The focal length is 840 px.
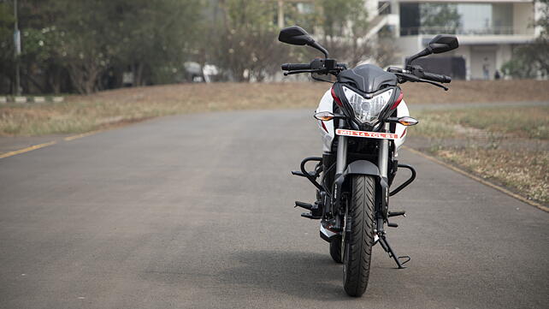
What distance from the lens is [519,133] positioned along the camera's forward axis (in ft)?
67.8

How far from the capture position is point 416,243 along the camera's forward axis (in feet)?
25.0

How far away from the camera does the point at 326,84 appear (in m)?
49.9

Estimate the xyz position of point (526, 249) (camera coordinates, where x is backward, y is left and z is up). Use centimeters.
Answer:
(-735, -220, -83)

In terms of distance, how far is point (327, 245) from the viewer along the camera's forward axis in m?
7.49

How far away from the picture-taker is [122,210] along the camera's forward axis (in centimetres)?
930

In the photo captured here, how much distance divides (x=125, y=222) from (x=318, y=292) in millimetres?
3251

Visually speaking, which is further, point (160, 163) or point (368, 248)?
point (160, 163)

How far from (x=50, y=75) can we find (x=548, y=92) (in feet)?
98.5

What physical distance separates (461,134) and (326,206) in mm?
15496

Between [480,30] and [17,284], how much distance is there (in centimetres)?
7502

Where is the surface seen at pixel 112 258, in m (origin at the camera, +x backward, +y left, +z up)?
(-6.91, 1.33, -0.85)

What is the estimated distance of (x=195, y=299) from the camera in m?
5.66

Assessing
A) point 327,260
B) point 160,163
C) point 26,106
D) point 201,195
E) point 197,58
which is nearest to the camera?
point 327,260

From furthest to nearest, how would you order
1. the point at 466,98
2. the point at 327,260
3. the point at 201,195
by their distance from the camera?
the point at 466,98 → the point at 201,195 → the point at 327,260

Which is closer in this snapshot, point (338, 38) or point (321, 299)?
point (321, 299)

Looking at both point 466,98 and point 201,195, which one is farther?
point 466,98

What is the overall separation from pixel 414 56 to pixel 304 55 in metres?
54.3

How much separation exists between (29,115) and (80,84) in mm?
20873

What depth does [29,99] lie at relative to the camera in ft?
132

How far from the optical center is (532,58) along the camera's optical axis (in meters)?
51.1

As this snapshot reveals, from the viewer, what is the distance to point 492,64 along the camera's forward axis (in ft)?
258

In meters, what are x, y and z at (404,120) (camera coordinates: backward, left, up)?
(-5.86, -0.90, 0.24)
